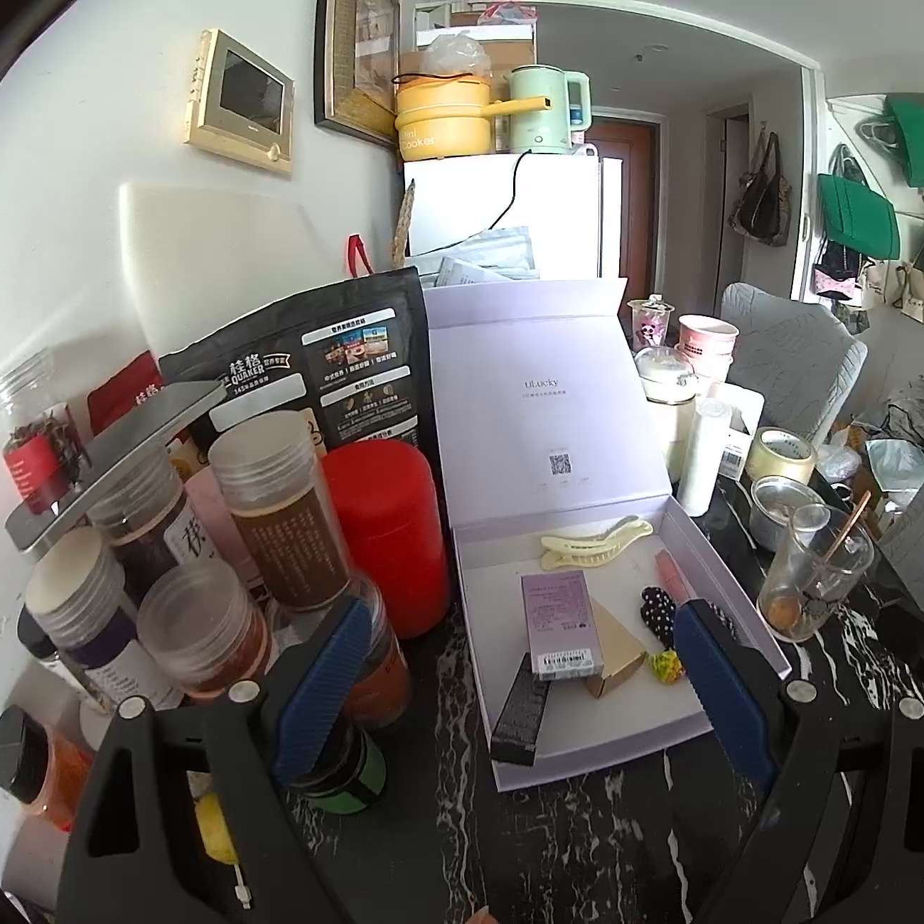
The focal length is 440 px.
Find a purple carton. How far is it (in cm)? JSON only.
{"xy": [557, 604], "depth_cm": 31.9}
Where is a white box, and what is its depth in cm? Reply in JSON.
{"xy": [534, 370], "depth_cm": 44.8}
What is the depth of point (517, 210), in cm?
85.5
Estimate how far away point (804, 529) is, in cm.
32.5
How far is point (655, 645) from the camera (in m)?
0.345
